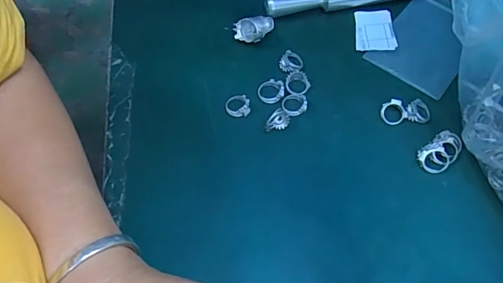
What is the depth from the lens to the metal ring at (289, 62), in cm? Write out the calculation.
Opposite edges: (278, 62), (303, 62)
Real size parallel to the image plane ~ 2.3 cm
Apparent size = 303 - 278 = 25 px
Focal length ~ 400 px
Distance from the camera = focal length * real size / apparent size = 400 * 2.3 / 25 = 36.8 cm
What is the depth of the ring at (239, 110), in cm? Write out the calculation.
Opposite edges: (224, 108), (250, 108)
Real size parallel to the image plane ~ 2.3 cm
Apparent size = 250 - 224 = 26 px
Distance from the camera = focal length * real size / apparent size = 400 * 2.3 / 26 = 35.4 cm
